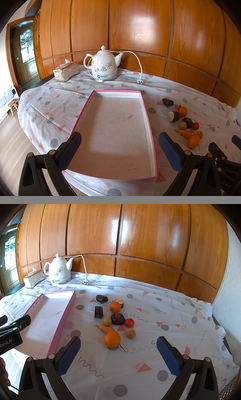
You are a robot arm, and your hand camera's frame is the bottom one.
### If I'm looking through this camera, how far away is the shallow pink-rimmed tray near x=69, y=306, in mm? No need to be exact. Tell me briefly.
Maybe 293 millimeters.

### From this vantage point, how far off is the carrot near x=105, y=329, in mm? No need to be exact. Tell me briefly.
Maybe 242 millimeters.

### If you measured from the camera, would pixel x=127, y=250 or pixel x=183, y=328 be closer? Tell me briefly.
It looks like pixel x=183, y=328 is nearer.

